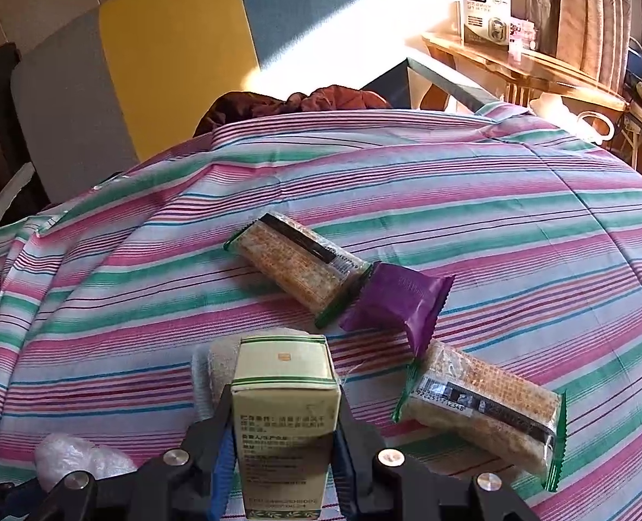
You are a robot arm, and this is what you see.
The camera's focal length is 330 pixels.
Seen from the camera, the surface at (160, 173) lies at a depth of twelve inches.
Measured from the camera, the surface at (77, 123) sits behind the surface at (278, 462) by twenty-four inches.
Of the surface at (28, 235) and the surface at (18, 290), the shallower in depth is the surface at (18, 290).
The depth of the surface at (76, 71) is twenty-four inches.
